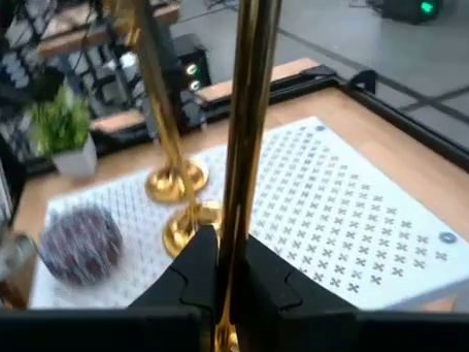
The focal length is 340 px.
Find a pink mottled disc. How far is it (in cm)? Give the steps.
Position in the image: (80, 241)
Endpoints: (46, 266), (118, 228)
Span in pixels = √((118 - 46)² + (266 - 228)²) = 81 px
Physical span ≈ 5.9 cm
Depth = focal length × physical span / span in pixels = 340 × 5.9 / 81 = 24.8 cm
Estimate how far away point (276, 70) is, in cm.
87.2
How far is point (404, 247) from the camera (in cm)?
23.3
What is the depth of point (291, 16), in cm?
401.6
